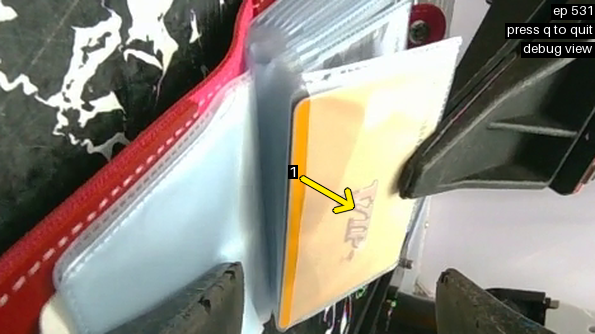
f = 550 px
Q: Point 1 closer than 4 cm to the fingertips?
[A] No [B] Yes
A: [B] Yes
